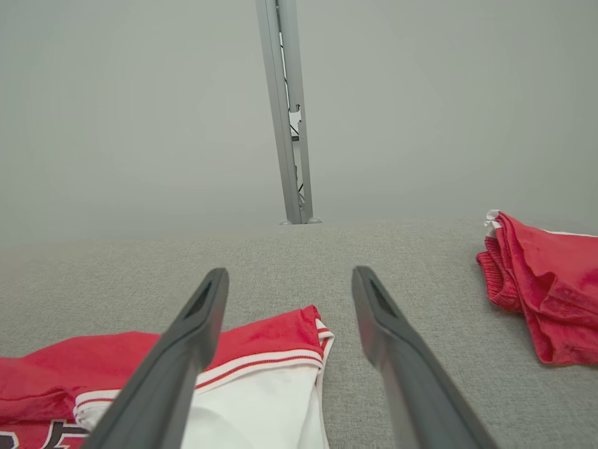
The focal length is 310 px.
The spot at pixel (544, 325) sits 0.213 m from the camera.
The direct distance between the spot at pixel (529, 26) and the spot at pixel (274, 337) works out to 0.721 m.
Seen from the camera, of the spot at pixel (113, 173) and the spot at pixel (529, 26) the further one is the spot at pixel (113, 173).
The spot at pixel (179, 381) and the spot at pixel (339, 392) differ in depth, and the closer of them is the spot at pixel (179, 381).
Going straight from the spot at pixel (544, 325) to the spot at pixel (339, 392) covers 0.151 m.
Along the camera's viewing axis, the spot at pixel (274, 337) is 0.220 m out.
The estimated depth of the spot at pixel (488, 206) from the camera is 0.730 m.
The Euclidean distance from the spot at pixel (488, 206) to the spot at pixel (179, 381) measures 0.813 m.
